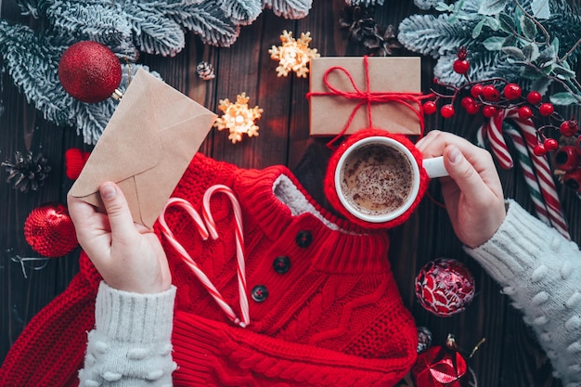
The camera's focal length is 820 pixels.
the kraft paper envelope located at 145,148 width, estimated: 9.1 cm
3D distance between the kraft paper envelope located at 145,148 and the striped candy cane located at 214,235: 12.4 cm
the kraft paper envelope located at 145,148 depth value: 84.4 cm
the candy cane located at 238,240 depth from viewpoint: 89.2 cm
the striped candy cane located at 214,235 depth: 89.3 cm
